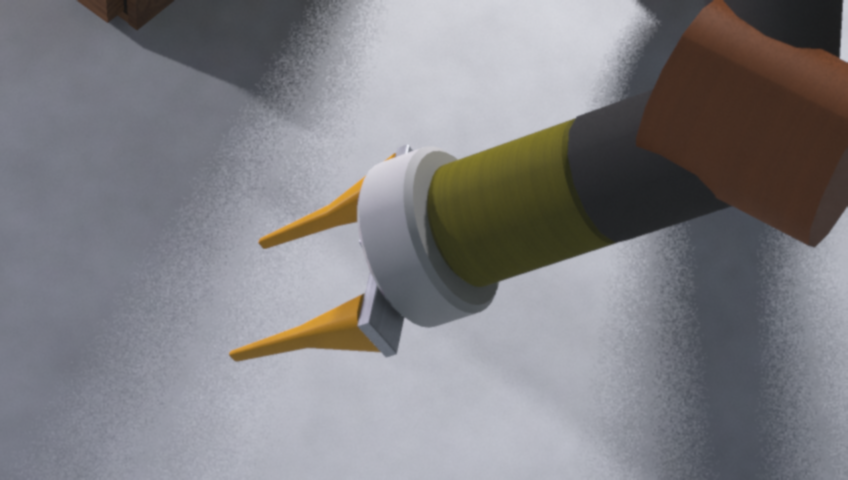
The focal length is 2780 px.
### Estimate depth: the point at 144,318. Roughly is fine.
Roughly 1.3 m from the viewpoint.

### Is the camera closer to the point at 466,252 than to the point at 571,439? Reply YES or NO.
YES

### Estimate how far from the lens the point at 846,283 is. Roughly is fine.
The camera is 1.4 m from the point at 846,283.

### How far does the point at 466,252 sit from the point at 166,102? Roughly is fine.
Approximately 0.4 m.

### How far is the point at 166,102 from me, looking through this camera? Roughly is fine.
Its depth is about 1.4 m.

### From this vantage point, how far off is the point at 430,321? Roughly is fine.
The camera is 1.1 m from the point at 430,321.

